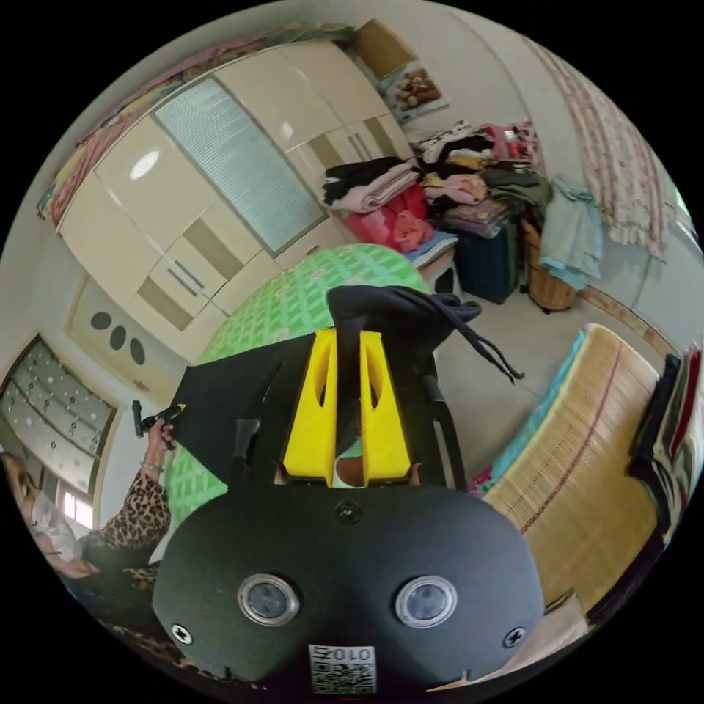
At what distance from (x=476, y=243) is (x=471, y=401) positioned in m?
0.88

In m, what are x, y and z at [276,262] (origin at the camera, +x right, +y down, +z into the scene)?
(-0.506, -0.644, 1.204)

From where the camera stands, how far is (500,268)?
93.2 cm

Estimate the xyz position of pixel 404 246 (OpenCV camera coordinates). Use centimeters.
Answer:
(27.8, -61.9, 100.1)

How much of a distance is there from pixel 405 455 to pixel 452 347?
52.59 inches

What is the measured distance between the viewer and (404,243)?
99.1 cm

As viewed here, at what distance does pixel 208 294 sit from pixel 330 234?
899 mm

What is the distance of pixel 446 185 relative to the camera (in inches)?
33.15

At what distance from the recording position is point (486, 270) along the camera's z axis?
1.01 metres

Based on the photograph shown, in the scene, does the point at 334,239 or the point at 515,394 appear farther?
the point at 334,239

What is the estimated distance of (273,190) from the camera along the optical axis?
3.097 ft

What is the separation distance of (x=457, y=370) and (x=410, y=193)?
1094 mm

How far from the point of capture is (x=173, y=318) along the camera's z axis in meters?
1.05

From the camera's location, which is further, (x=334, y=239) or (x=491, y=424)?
(x=334, y=239)

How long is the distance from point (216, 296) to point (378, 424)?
57.69 inches

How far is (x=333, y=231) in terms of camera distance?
4.016 ft

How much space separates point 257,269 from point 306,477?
55.77 inches

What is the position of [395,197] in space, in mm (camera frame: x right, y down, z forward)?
(236, -908, 923)

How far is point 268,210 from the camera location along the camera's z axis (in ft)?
3.29

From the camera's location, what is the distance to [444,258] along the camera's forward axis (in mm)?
1015
